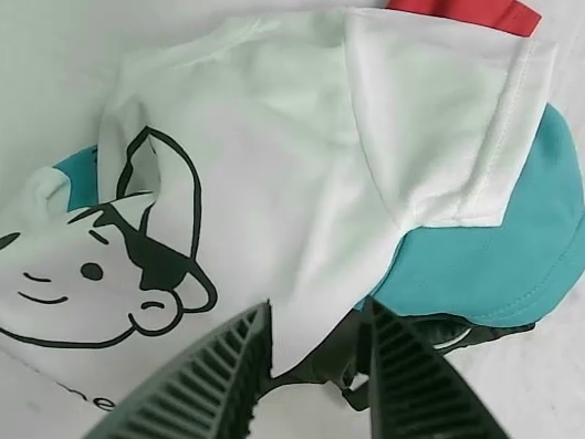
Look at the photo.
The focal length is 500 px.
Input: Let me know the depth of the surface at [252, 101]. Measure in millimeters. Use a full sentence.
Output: The camera sees the surface at [252, 101] at a depth of 219mm.
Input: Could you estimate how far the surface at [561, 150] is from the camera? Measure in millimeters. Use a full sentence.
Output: Looking through the camera, the surface at [561, 150] is about 214mm away.
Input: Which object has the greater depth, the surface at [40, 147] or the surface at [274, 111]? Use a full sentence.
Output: Measured from the camera, the farther of the surface at [40, 147] and the surface at [274, 111] is the surface at [40, 147].
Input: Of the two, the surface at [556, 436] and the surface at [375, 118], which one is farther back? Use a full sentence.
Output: Comparing the surface at [556, 436] with the surface at [375, 118], the object at greater depth is the surface at [556, 436].
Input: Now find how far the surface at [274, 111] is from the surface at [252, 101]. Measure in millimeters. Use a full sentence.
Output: Taking depth into account, the surface at [252, 101] and the surface at [274, 111] are 11mm apart.
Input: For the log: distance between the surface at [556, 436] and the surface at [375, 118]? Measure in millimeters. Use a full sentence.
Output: Measured in 3D, the distance from the surface at [556, 436] to the surface at [375, 118] is 192mm.
